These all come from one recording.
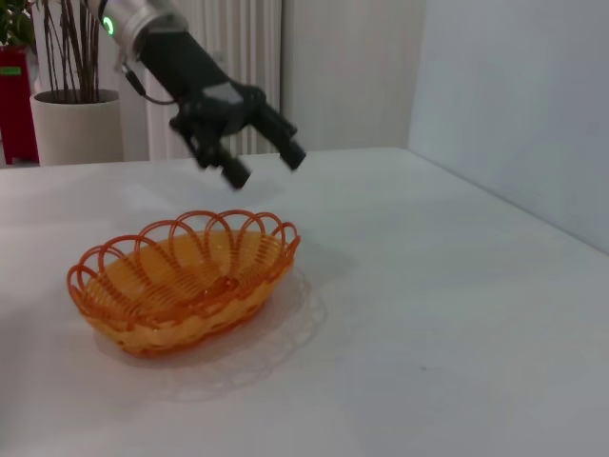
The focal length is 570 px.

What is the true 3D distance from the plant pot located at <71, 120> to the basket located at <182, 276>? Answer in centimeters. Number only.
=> 184.1
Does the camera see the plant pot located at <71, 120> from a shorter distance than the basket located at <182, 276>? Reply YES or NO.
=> NO
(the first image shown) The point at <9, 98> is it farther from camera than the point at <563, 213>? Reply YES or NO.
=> YES
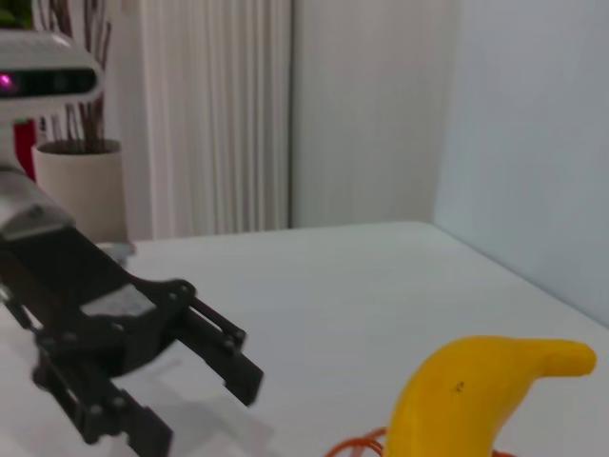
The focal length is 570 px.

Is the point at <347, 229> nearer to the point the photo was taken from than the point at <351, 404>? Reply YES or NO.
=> NO
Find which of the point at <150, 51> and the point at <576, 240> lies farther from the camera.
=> point at <150, 51>
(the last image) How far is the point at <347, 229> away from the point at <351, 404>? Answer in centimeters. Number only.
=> 34.4
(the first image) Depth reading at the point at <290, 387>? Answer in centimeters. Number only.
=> 32.8
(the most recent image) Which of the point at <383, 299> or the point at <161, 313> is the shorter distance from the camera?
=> point at <161, 313>
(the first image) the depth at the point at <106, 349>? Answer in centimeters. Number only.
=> 35.6
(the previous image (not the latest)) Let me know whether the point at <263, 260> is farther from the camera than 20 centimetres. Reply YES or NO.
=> YES
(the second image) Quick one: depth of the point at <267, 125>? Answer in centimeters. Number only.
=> 177.9
